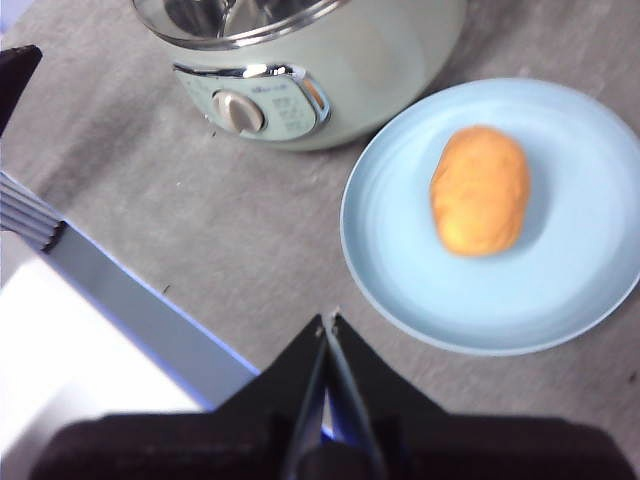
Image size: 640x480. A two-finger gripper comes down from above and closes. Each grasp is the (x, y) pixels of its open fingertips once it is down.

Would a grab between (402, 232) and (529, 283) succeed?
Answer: No

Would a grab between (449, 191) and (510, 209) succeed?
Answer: No

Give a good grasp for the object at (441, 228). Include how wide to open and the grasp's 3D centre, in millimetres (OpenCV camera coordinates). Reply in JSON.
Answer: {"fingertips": [[420, 188], [546, 209]], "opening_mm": 82, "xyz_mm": [102, -27, 303]}

